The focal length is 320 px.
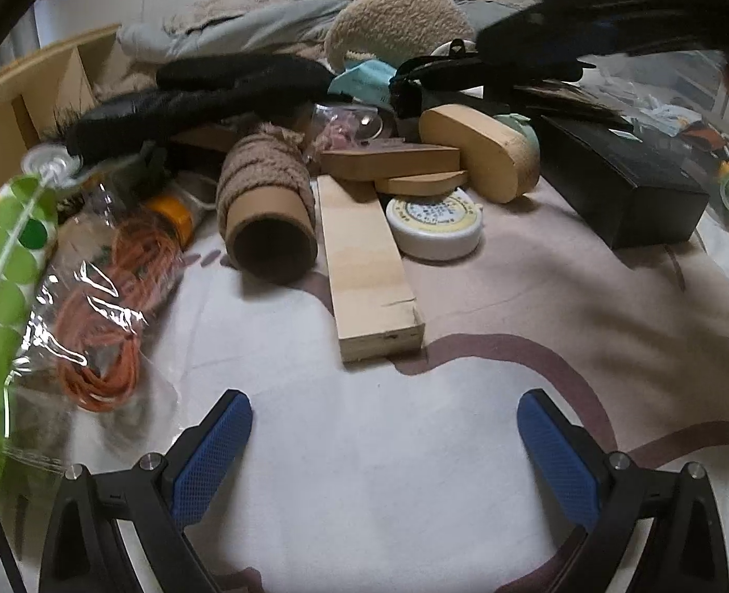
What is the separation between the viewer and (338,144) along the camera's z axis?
0.205 metres

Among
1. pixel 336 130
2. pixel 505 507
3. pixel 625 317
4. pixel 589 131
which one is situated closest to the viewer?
pixel 505 507

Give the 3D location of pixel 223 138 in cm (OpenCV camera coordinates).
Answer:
(-9.6, -10.6, 18.2)

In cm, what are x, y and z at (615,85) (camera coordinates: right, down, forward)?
(45.7, -39.8, 35.3)

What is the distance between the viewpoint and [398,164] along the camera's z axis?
16.2cm

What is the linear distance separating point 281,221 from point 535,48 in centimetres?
15.4

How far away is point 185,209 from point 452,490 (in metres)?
0.203

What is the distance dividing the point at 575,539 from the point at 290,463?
0.330 feet

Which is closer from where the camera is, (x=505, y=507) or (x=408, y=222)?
(x=505, y=507)

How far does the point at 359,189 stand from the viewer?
169 mm

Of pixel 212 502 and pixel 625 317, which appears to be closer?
pixel 212 502

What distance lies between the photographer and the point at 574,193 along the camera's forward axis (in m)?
0.159

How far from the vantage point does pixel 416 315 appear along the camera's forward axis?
11.3 cm

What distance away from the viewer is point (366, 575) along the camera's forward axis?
0.222 ft

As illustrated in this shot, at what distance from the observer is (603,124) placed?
0.534 feet

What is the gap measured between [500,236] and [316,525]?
0.507 feet

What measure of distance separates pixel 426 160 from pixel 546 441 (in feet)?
0.494

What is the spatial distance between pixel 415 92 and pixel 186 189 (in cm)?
16.7

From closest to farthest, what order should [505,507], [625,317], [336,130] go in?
[505,507] → [625,317] → [336,130]

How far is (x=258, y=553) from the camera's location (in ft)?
0.238

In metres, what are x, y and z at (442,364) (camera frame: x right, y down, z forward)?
(0.029, 0.026, 0.115)

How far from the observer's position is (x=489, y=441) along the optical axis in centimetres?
9.4

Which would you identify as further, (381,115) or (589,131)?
(381,115)
